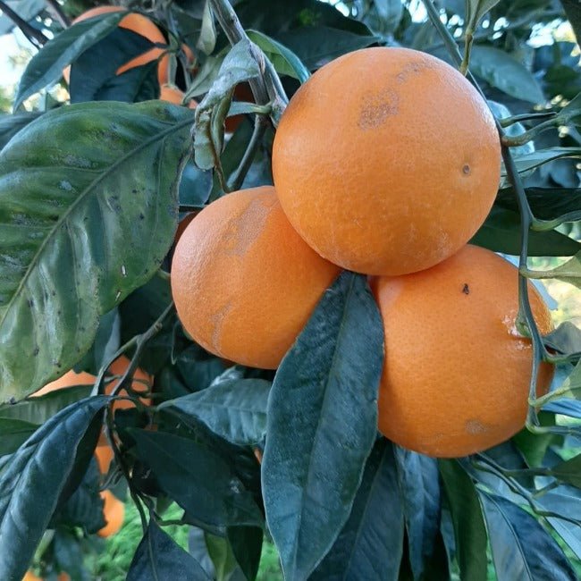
(1) Of the two, the orange fruit cluster and the green leaf at (197, 481), which one is farther back?
Solution: The green leaf.
(2) Quick one: depth of the orange at (387, 160)?
Solution: Roughly 29.1 centimetres.
(3) Is the orange at (387, 160)'s width under 9.2 centimetres? (Y/N)
Solution: Y.
(4) The orange fruit cluster — how wide is it in reality?
Solution: Roughly 13.7 centimetres.
